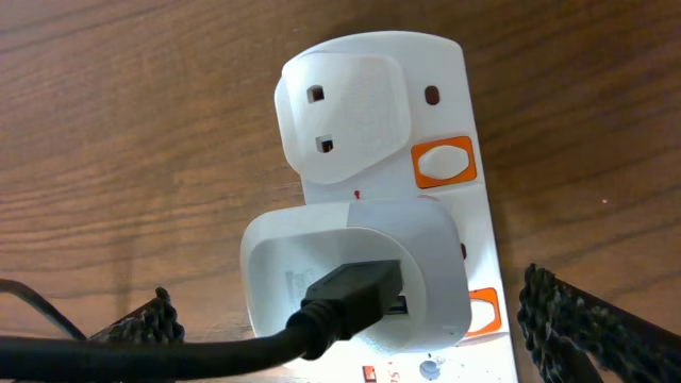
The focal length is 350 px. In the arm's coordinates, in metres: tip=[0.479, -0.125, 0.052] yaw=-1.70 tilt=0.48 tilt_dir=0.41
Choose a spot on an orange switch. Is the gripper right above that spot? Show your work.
Orange switch: at (443, 160)
Spot straight below the gripper: (372, 266)
Gap right in the image ~ 0.028 m
Gap up in the image ~ 0.045 m
Image right, in the arm's axes = (cos(yaw), sin(yaw)) = (cos(-1.70), sin(-1.70)) = (-0.129, -0.992)
Image up, in the arm's axes = (-sin(yaw), cos(yaw)) = (0.992, -0.129)
Move = gap right * image right + gap up * image up = 0.028 * (-0.129, -0.992) + 0.045 * (0.992, -0.129) = (0.041, -0.034) m
Goal = tip + move = (0.479, -0.125) + (0.041, -0.034) = (0.520, -0.159) m
Length of the move = sqrt(0.041**2 + (-0.034)**2) = 0.053 m
Lined up (within 0.02 m)? 0.053 >= 0.02, so no
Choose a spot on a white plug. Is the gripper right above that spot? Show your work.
White plug: at (342, 101)
Spot straight below the gripper: (372, 266)
Gap right in the image ~ -0.007 m
Gap up in the image ~ 0.066 m
Image right, in the arm's axes = (cos(yaw), sin(yaw)) = (cos(-1.70), sin(-1.70)) = (-0.129, -0.992)
Image up, in the arm's axes = (-sin(yaw), cos(yaw)) = (0.992, -0.129)
Move = gap right * image right + gap up * image up = -0.007 * (-0.129, -0.992) + 0.066 * (0.992, -0.129) = (0.066, -0.002) m
Goal = tip + move = (0.479, -0.125) + (0.066, -0.002) = (0.545, -0.127) m
Length of the move = sqrt(0.066**2 + (-0.002)**2) = 0.066 m
Lined up (within 0.02 m)? 0.066 >= 0.02, so no
